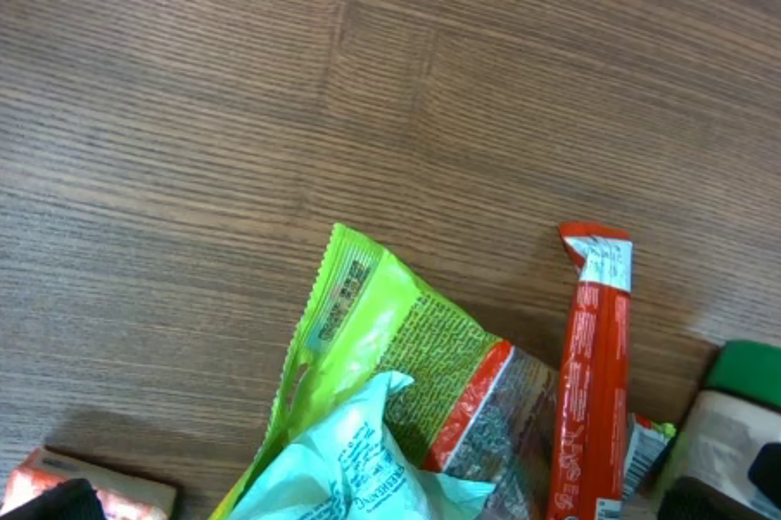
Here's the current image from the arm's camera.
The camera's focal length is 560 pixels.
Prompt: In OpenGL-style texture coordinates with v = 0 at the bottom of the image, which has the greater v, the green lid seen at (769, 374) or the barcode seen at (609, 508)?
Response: the green lid

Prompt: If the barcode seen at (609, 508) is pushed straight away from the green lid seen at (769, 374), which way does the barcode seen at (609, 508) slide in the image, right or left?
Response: left

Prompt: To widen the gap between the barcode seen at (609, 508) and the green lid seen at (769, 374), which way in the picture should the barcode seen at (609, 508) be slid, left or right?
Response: left

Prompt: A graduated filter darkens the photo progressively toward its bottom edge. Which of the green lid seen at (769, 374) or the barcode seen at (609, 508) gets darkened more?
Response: the barcode

